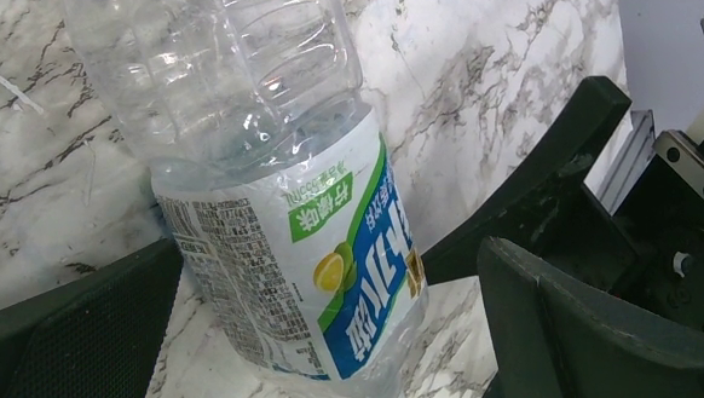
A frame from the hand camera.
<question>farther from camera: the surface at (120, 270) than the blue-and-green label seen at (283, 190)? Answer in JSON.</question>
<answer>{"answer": false}</answer>
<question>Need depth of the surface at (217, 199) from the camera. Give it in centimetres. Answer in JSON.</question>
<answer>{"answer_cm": 13.9}</answer>
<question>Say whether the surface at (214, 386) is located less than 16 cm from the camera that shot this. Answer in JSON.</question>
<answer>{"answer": false}</answer>
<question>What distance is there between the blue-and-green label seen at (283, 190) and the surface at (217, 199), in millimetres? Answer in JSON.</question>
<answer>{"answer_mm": 18}</answer>
